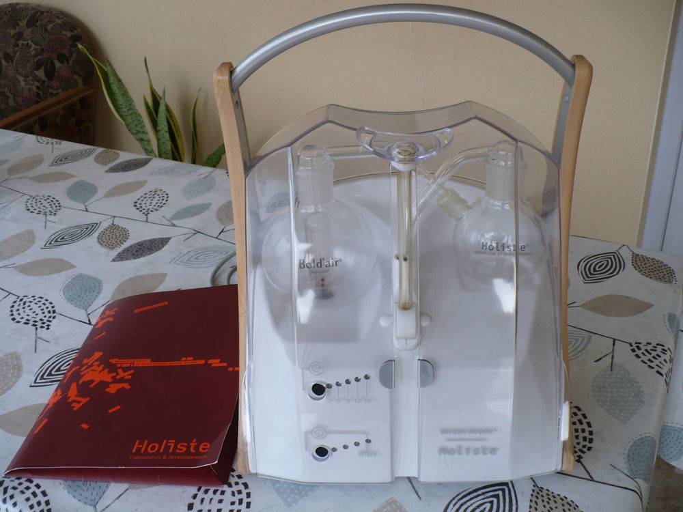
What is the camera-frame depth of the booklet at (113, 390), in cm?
83.2
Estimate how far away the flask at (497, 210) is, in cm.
64.6
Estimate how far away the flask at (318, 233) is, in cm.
65.7
